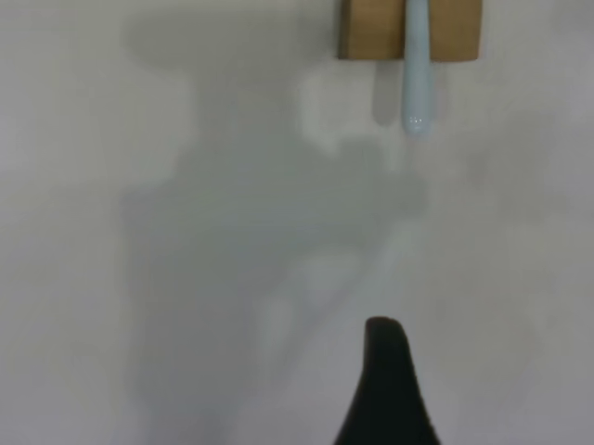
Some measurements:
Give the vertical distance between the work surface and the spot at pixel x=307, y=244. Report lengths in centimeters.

0.0cm

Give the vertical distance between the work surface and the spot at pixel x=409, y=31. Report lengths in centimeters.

3.7cm

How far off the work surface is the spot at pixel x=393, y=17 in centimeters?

3.2cm

